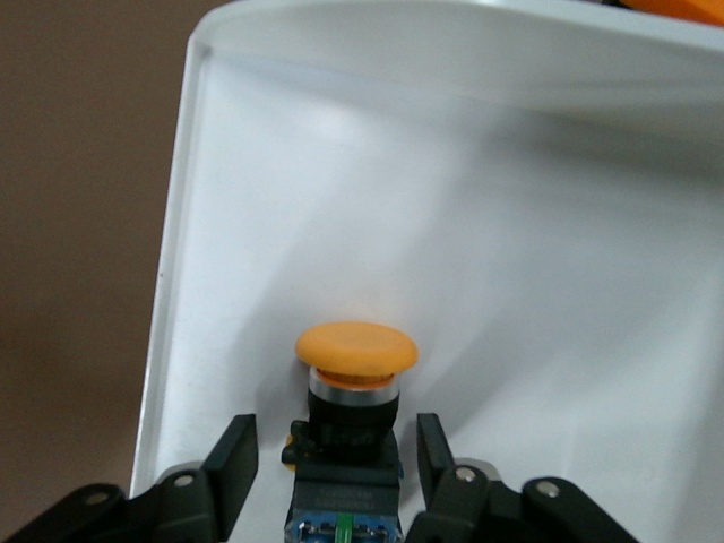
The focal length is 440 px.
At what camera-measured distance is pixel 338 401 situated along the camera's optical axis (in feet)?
0.46

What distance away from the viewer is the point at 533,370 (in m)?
0.17

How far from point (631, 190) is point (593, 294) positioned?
0.04m

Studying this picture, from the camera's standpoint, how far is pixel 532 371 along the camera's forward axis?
0.546ft

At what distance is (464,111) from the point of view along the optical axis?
15.2cm

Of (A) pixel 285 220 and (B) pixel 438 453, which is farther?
(A) pixel 285 220

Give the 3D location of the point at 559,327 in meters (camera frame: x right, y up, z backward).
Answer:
(0.073, -0.020, -0.164)

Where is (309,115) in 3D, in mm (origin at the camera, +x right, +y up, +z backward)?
(-19, 54, -151)

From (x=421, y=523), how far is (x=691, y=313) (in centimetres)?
14.1

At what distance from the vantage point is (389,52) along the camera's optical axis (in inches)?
5.09

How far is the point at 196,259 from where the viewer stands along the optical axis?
15.7cm

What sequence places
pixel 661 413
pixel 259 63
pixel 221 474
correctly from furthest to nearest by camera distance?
pixel 661 413 → pixel 259 63 → pixel 221 474

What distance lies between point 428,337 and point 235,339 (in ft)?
0.23

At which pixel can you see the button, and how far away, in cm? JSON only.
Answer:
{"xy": [356, 348], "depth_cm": 14.0}

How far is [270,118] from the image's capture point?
15.0 centimetres

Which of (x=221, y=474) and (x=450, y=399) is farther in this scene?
(x=450, y=399)

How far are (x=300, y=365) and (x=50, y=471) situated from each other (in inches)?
8.06

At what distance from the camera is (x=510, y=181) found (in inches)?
6.12
